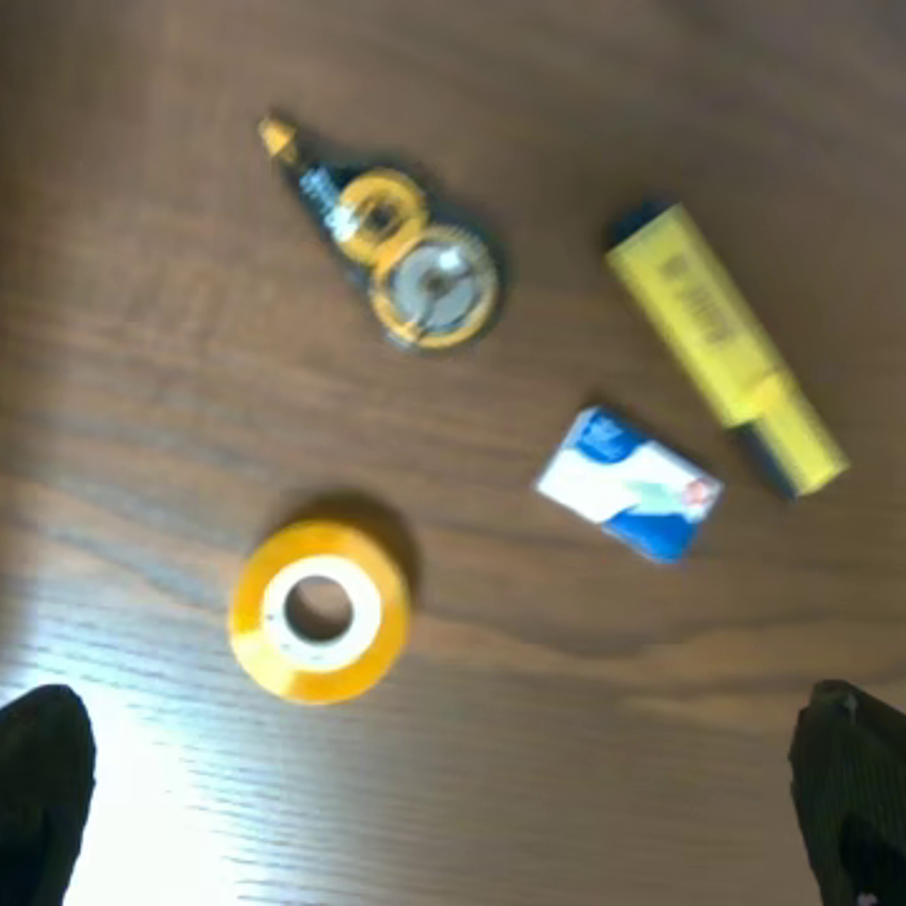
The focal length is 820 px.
Input: Of two statements, 'the yellow tape roll is left of the centre' and 'the yellow tape roll is right of the centre', which is false, the first or the second?
Output: the second
Input: To make space for a caption beside the yellow tape roll, away from the small blue-and-white packet @ (632, 484), should the image be padded on the left or right edge?
Output: left
